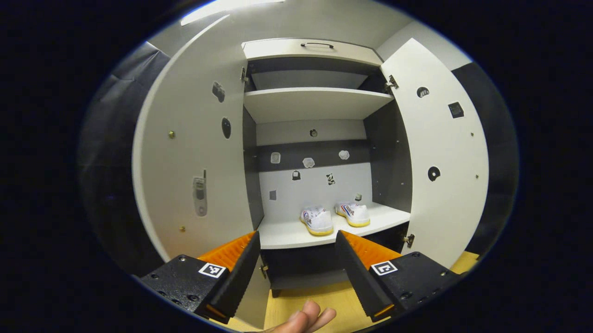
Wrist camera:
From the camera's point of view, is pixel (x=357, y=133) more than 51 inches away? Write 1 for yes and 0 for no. 0
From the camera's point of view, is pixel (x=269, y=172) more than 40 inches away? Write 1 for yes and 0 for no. 0
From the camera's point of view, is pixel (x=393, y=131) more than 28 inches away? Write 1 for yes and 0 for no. 0
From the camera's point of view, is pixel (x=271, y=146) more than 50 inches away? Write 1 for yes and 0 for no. 0
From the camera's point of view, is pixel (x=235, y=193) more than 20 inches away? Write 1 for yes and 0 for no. 0
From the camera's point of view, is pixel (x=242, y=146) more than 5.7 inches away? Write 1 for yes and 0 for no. 1
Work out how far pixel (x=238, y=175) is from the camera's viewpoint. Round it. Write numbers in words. Eleven inches
